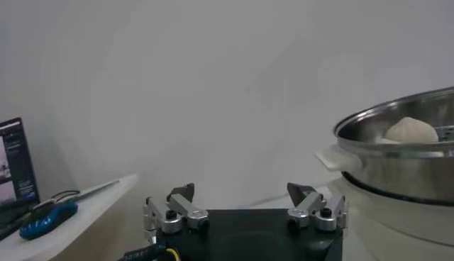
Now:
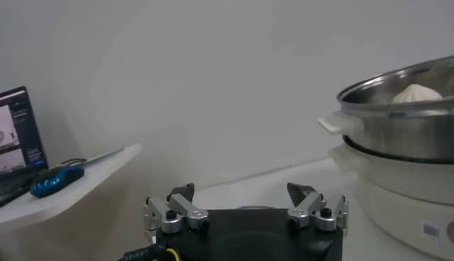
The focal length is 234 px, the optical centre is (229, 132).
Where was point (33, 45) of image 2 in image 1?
[32, 77]
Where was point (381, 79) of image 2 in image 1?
[374, 110]
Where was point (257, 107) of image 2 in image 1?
[253, 136]
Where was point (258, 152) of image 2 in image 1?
[256, 180]
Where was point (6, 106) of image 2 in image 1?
[0, 138]
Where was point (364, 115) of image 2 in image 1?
[361, 152]
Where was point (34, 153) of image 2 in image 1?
[26, 186]
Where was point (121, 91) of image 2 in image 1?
[118, 121]
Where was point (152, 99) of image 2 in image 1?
[148, 129]
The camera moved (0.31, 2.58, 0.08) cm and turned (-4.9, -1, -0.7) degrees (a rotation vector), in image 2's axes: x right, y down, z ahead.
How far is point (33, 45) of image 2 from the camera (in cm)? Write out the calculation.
In image 1: (32, 77)
Lens distortion: small
With the camera's turn undone = (32, 77) rotated by (4.9, 1, 0.7) degrees = (35, 54)
Parallax in y = 54 − 45 = 9 px, too small to triangulate
Estimated depth ≈ 65.5 cm
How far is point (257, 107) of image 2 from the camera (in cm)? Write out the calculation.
In image 1: (253, 136)
Lens distortion: small
With the camera's turn undone = (253, 136) rotated by (4.9, 1, 0.7) degrees = (257, 116)
Parallax in y = 116 − 107 = 9 px, too small to triangulate
Estimated depth ≈ 66.3 cm
